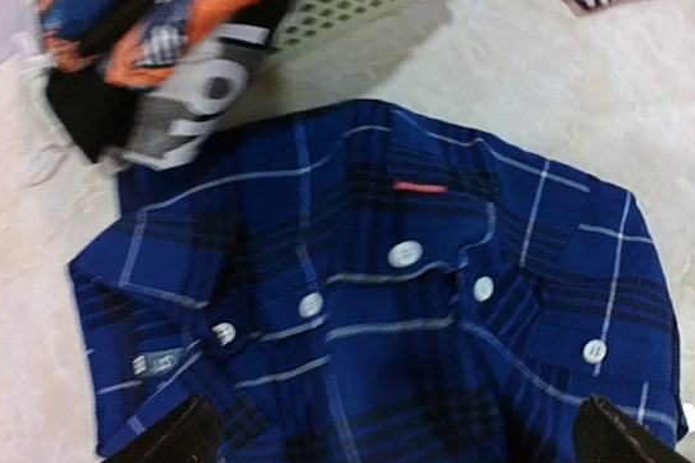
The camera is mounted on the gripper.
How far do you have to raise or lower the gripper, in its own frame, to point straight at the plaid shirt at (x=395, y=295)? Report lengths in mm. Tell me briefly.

Move the gripper 26 millimeters down.

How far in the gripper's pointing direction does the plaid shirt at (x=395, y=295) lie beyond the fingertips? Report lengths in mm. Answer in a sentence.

The axial distance from the jaws to the plaid shirt at (x=395, y=295) is 90 millimeters.

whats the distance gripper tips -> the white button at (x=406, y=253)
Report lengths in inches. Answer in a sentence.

The gap from the gripper tips to the white button at (x=406, y=253) is around 4.0 inches.

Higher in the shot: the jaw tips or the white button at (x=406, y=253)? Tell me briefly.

In the shot, the white button at (x=406, y=253) appears higher than the jaw tips.

